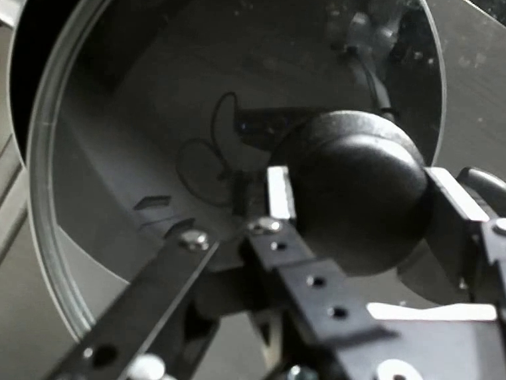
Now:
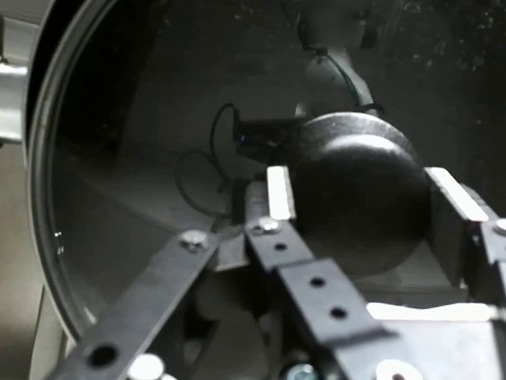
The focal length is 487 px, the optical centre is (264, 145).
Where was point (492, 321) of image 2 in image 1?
on the gripper
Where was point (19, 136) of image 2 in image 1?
[14, 25]
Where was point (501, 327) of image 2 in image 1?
on the gripper
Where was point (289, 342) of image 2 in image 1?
on the gripper
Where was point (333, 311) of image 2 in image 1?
on the gripper
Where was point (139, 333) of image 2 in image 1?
on the gripper
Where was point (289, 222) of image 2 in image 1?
moved
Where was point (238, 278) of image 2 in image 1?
on the gripper
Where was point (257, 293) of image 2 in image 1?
on the gripper
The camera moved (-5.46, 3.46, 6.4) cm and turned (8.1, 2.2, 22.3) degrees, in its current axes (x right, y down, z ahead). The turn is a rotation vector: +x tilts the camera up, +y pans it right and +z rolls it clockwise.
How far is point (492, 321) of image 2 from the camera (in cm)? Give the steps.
Same point in image 1: it moves with the camera, so can't triangulate
Estimated depth ≈ 9.5 cm
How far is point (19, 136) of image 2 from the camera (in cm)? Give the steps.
Same point in image 1: (14, 25)
Lens distortion: small
With the camera's turn undone = (14, 25) rotated by (-8.1, -2.2, -22.3) degrees = (-21, 200)
Parallax in y = 200 - 136 = 64 px
Pixels from centre = 200 - 145 = 55 px
Depth = (focal length × move down - pixels from centre × move ahead) / parallax = (487 × 3.46 - 55 × 6.4) / 64 = (1685.02 - 352) / 64 = 1333.02 / 64 = 20.8 cm
